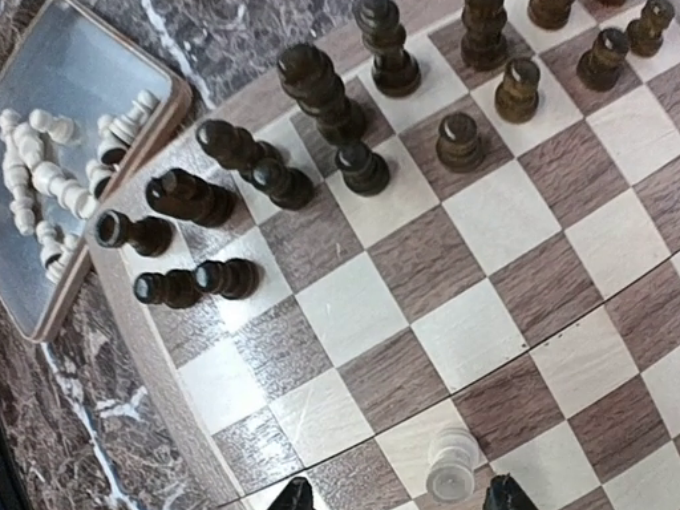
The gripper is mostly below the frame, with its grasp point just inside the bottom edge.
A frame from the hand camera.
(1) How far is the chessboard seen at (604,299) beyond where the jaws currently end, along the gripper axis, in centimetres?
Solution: 6.4
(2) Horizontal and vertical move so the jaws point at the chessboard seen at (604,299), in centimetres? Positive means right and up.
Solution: +6.9, +1.5
